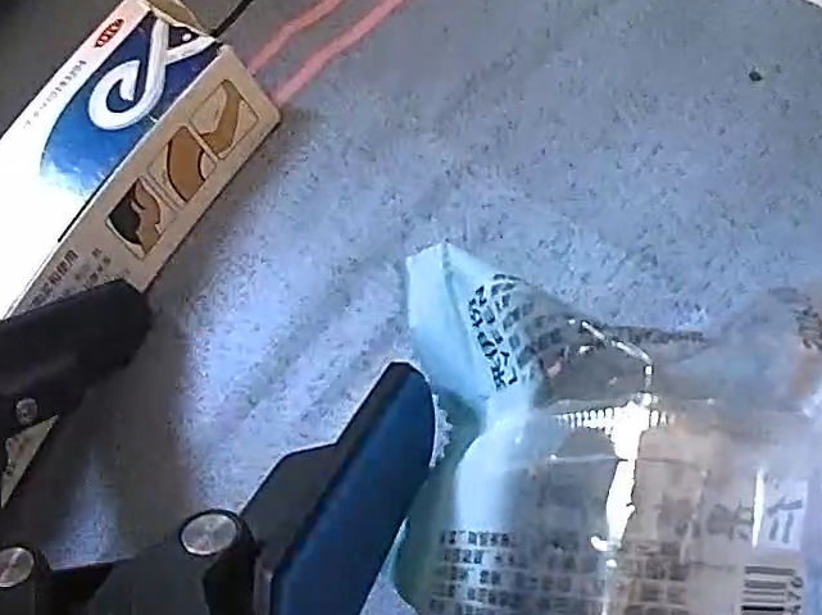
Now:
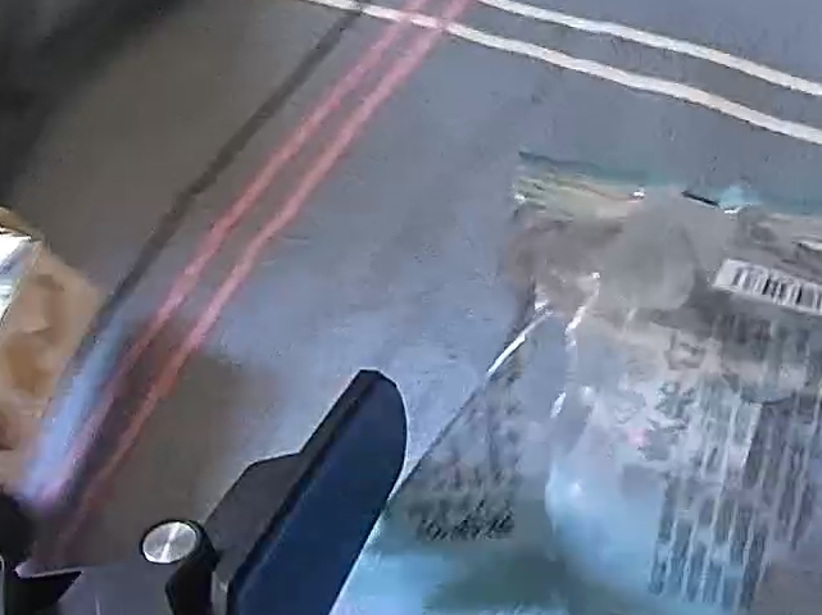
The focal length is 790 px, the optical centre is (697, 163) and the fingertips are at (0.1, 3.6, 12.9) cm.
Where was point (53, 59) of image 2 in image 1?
out of view
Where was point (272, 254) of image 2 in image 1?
[340, 67]
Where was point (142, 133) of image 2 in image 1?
out of view
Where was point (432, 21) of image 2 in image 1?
out of view
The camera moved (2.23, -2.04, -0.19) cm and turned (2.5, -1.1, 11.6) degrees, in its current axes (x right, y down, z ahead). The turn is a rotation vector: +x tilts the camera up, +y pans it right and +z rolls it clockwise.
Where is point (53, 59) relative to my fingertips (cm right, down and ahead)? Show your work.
Same point in image 1: out of view, so can't triangulate
Estimated depth ≈ 21.3 cm
Right of the camera ≈ -23.3 cm
Down from the camera ≈ -3.8 cm
From the fingertips = (right, down, depth) - fingertips = (-23.3, -3.8, 21.3) - (0.1, 3.6, 12.9) = (-23.4, -7.4, 8.4) cm
Would closing now pinch that exact spot? no
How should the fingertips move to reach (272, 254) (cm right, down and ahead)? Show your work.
Same point in image 1: (340, 67)
Lens distortion: too large to triangulate
Estimated depth ≈ 17.2 cm
Right of the camera ≈ -10.4 cm
Down from the camera ≈ 2.2 cm
From the fingertips = (right, down, depth) - fingertips = (-10.4, 2.2, 17.2) - (0.1, 3.6, 12.9) = (-10.5, -1.4, 4.3) cm
Would closing now pinch that exact spot? no
